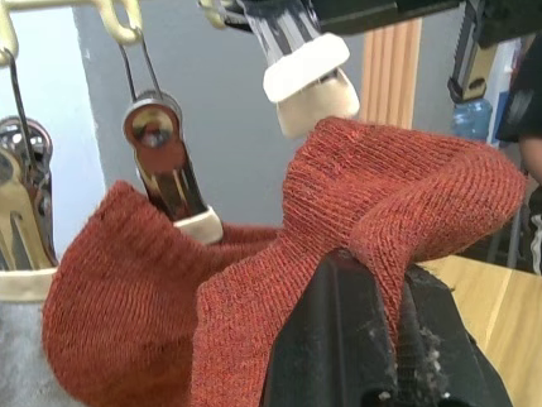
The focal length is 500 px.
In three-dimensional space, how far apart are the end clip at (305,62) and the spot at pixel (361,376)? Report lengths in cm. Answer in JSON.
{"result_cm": 8.4}
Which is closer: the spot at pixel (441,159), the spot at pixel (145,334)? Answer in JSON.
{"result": "spot at pixel (441,159)"}
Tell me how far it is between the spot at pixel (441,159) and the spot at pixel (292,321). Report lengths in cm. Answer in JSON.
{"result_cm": 5.3}
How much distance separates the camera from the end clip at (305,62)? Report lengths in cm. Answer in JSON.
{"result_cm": 12.3}
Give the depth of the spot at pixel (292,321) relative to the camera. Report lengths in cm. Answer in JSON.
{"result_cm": 7.2}
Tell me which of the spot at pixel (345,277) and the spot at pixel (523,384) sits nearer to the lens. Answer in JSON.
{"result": "spot at pixel (345,277)"}
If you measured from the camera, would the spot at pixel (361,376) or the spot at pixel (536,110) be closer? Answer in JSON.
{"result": "spot at pixel (361,376)"}
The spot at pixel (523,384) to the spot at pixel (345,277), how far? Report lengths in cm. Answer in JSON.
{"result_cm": 35.7}
